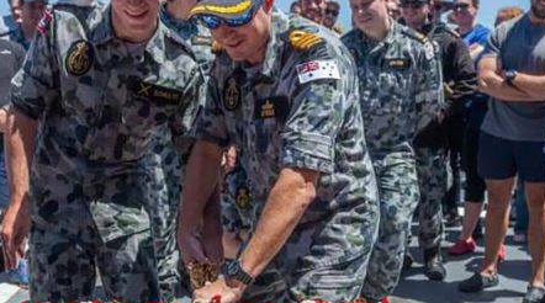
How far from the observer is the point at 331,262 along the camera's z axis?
2.39 meters

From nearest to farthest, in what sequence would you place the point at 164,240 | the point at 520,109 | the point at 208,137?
the point at 208,137, the point at 164,240, the point at 520,109

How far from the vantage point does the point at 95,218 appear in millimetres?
2594

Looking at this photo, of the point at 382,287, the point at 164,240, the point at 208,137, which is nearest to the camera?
the point at 208,137

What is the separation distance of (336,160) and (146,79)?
0.72 m

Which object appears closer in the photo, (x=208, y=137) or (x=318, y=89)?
(x=318, y=89)

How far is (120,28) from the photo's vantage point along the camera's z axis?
8.17 ft

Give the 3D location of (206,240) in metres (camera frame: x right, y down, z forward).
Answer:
(-0.24, 0.33, 2.65)

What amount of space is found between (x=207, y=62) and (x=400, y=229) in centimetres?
136

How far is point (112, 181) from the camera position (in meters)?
2.64

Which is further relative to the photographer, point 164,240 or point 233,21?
point 164,240

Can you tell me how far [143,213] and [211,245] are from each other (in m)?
0.28

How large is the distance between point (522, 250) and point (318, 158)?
4.58m

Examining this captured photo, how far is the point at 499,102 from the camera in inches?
189

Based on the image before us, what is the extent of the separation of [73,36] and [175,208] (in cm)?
210

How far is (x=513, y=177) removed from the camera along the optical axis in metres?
4.85

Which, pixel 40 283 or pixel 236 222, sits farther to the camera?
pixel 236 222

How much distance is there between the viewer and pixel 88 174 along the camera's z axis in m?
2.60

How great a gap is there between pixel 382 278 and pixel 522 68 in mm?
1733

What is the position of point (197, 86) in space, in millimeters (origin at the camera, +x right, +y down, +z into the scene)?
(-275, -237, 2707)

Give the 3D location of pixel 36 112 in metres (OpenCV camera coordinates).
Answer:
(-0.83, -0.14, 2.58)

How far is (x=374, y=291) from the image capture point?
149 inches

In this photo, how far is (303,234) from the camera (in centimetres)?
240
